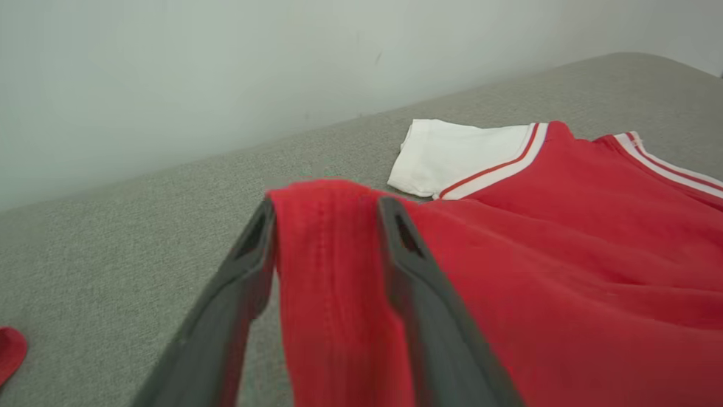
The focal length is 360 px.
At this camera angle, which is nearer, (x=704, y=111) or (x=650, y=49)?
(x=704, y=111)

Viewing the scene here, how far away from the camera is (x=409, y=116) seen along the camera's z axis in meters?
0.386

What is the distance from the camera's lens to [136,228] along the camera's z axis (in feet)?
0.799

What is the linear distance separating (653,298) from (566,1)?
59.8 cm

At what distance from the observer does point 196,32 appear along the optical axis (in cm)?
36.0

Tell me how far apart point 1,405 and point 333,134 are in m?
0.300

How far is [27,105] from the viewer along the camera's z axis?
1.042ft

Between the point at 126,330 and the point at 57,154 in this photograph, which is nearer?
the point at 126,330

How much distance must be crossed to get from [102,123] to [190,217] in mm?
220

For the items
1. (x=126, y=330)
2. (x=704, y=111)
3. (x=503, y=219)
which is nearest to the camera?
(x=126, y=330)

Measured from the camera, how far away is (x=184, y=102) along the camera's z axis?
39.7 cm

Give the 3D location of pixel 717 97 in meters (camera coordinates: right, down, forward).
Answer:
(0.438, -0.131, 0.462)

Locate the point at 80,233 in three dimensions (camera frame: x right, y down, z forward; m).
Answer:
(-0.202, 0.022, 0.240)

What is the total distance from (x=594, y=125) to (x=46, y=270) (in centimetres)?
47.5

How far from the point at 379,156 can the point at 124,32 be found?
0.284m

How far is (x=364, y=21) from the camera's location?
455 millimetres

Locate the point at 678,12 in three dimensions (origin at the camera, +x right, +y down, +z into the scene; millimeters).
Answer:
(687, -413, 793)

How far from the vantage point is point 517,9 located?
1.868 ft

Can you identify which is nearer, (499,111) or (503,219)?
(503,219)

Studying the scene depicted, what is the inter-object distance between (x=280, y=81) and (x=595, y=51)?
64.5 centimetres

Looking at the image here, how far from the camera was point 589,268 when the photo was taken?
0.734 feet

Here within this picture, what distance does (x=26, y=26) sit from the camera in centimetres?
28.2

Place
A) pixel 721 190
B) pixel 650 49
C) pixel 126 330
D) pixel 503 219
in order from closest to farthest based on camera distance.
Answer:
1. pixel 126 330
2. pixel 503 219
3. pixel 721 190
4. pixel 650 49
